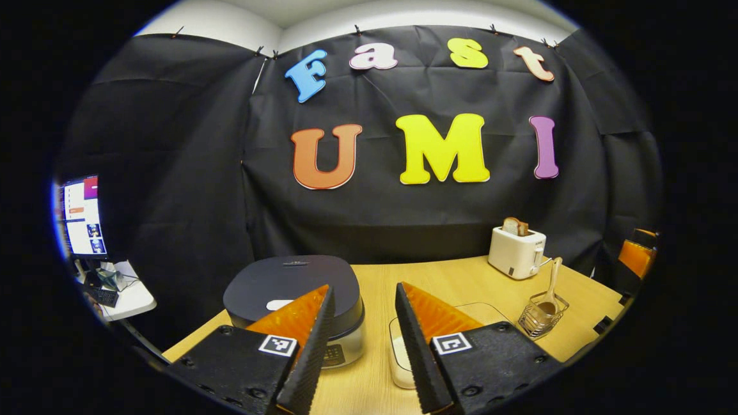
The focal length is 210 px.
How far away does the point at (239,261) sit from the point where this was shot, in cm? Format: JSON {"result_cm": 74.3}
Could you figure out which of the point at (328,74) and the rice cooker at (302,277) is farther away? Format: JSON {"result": "point at (328,74)"}
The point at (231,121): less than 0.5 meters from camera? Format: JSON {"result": false}
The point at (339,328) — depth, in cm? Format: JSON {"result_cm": 18.8}
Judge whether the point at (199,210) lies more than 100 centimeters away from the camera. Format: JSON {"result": false}
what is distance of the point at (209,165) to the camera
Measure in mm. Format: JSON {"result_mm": 638}
